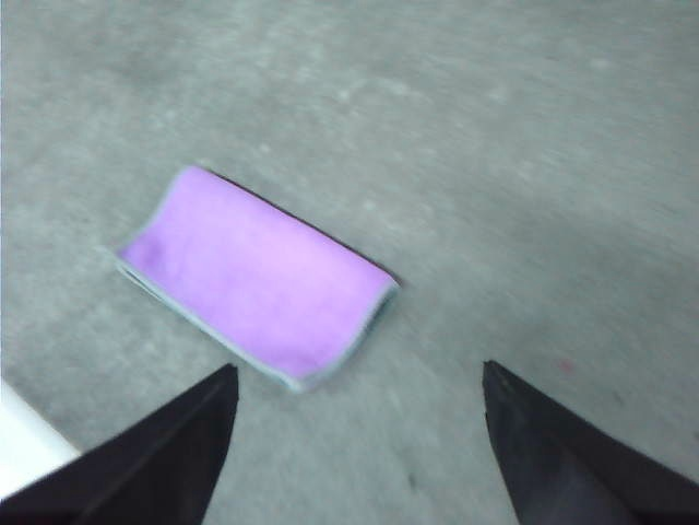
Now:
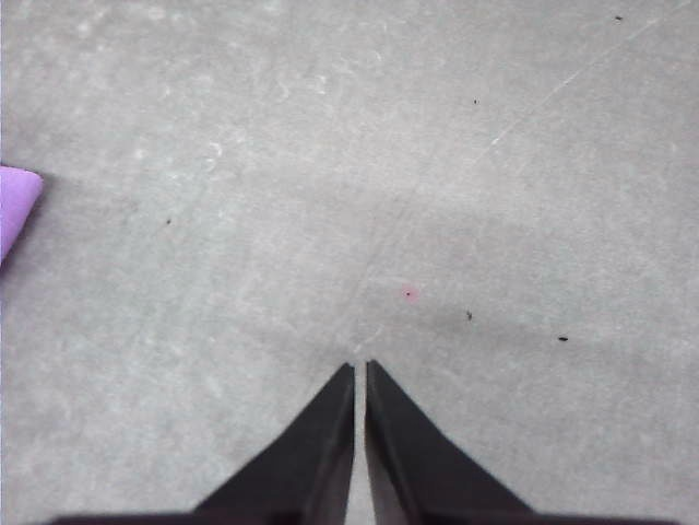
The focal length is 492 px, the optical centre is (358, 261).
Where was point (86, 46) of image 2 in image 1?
[341, 110]
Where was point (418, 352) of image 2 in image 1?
hidden
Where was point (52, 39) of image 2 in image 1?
[316, 100]
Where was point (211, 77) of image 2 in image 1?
[432, 149]
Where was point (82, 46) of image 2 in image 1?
[337, 109]
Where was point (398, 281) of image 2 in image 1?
[560, 355]
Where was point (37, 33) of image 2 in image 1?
[306, 93]
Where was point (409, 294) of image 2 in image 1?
[567, 368]
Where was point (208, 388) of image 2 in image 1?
[390, 400]
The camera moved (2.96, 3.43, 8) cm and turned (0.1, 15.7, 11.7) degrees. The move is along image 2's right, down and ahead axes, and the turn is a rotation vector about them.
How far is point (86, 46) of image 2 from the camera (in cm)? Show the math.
In image 1: (341, 110)
Lens distortion: small
Corrected for the turn = (341, 110) rotated by (-0.1, -15.7, -11.7) degrees = (169, 124)
Parallax in x = 169 − 86 = 83 px
Pixels from centre = 169 − 358 = -189 px
Depth = (focal length × move right − pixels from centre × move ahead) ÷ parallax = (492 × 2.96 − (-189) × 8) ÷ 83 = (1456.32 − (-1512)) ÷ 83 = 2968.32 ÷ 83 = 35.8 cm
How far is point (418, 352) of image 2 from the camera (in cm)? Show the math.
In image 1: hidden, so can't triangulate
Depth by eye ≈ 28.0 cm
